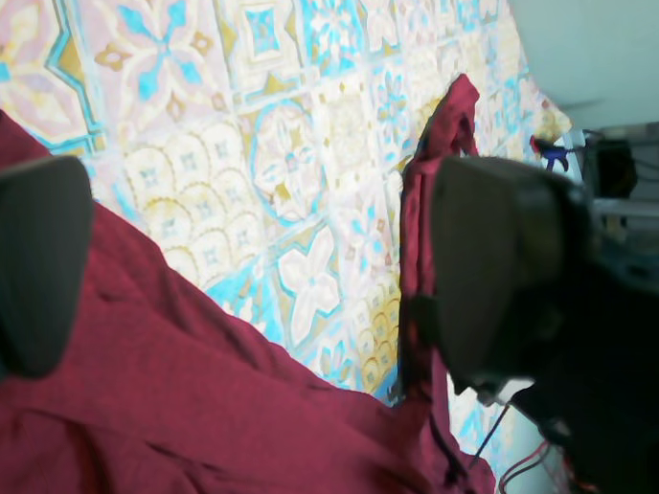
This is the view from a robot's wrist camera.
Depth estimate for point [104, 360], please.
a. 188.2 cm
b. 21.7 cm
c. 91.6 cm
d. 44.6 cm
b
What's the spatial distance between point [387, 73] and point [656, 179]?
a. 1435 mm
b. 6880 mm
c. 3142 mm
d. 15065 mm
a
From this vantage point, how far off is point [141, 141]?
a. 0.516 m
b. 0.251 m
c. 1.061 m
b
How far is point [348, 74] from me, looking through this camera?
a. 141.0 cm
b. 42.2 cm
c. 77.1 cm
b
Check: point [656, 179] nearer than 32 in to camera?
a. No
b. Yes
a
